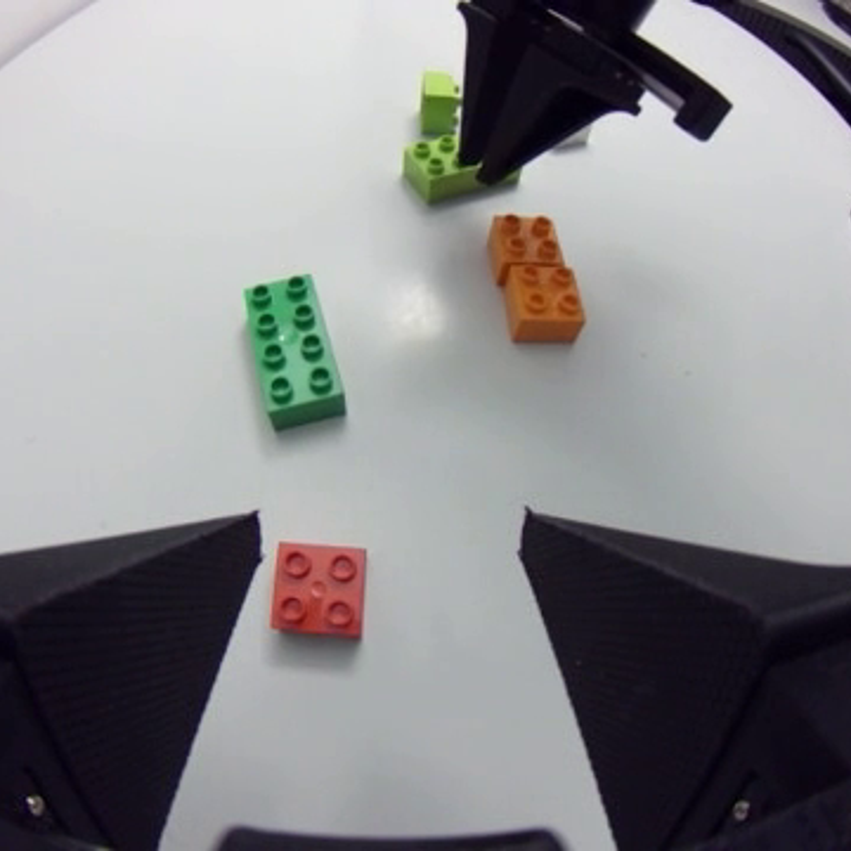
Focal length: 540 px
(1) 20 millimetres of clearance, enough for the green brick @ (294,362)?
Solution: No.
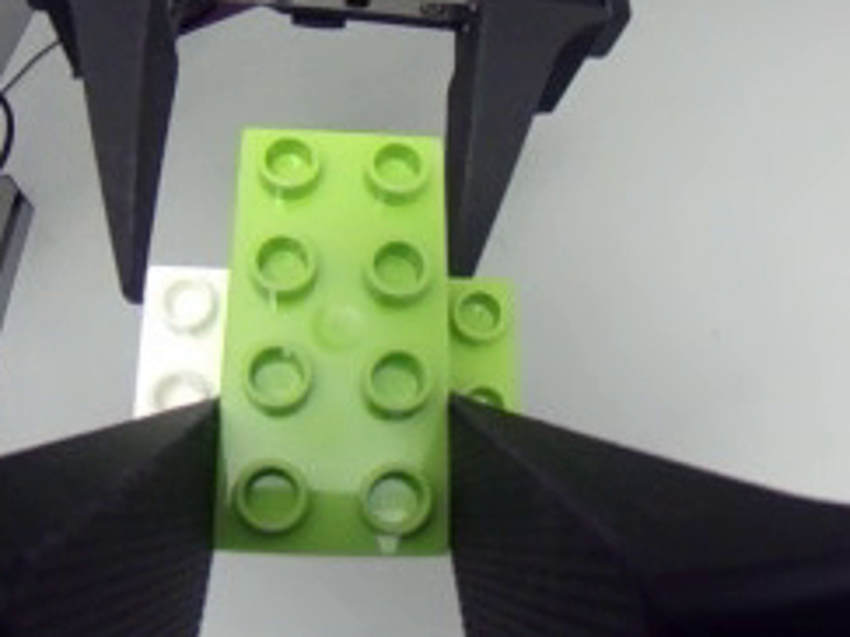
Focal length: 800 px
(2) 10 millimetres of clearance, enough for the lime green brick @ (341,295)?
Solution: No.
